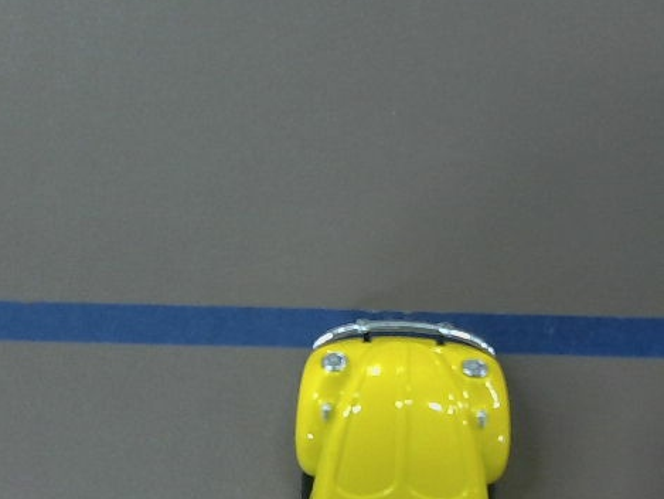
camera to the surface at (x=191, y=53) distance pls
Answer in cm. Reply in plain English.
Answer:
16.9 cm from the camera.
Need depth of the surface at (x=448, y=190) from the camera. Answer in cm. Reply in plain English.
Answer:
16.5 cm or so.
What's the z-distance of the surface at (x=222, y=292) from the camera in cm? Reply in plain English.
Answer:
Looks like 16.9 cm.
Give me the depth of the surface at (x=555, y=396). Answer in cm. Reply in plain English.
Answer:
The camera is 16.4 cm from the surface at (x=555, y=396).
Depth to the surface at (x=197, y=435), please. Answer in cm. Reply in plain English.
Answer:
Looks like 17.1 cm.
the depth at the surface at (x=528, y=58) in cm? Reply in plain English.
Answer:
It's 16.3 cm away.
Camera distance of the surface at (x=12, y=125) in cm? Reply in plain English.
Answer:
Depth: 17.2 cm.
